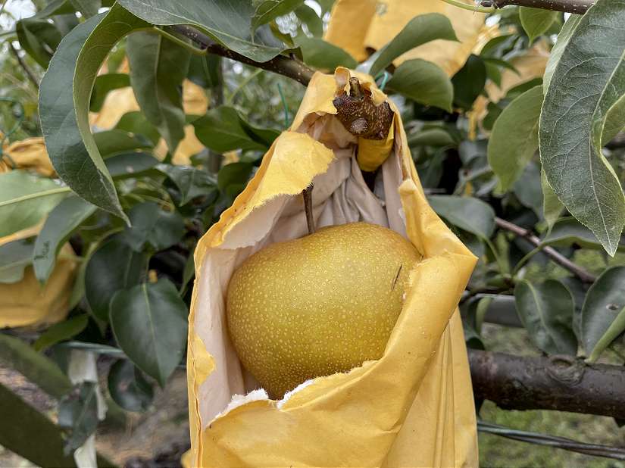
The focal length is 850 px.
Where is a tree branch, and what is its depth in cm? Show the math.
Position in the image: (270, 66)
Edge pixels: (171, 28), (310, 76)
Size in pixels = sqrt((310 - 171)^2 + (76 - 28)^2) = 147 px
Physical size: about 8.2 cm
Depth = focal length * physical size / size in pixels = 850 * 8.2 / 147 = 47.4 cm
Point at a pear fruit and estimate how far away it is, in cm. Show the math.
Position in the image: (317, 303)
Edge pixels: (237, 353), (411, 244)
Size in pixels = sqrt((411 - 237)^2 + (353 - 244)^2) = 205 px
Physical size: about 9.9 cm
Depth = focal length * physical size / size in pixels = 850 * 9.9 / 205 = 41.0 cm
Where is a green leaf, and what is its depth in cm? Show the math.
Position in the image: (76, 119)
Edge pixels: (76, 191), (86, 20)
Size in pixels = sqrt((86 - 76)^2 + (191 - 20)^2) = 171 px
Physical size: about 8.5 cm
Depth = focal length * physical size / size in pixels = 850 * 8.5 / 171 = 42.3 cm
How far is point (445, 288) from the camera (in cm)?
38.7
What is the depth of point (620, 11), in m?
0.364
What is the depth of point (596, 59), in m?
0.362
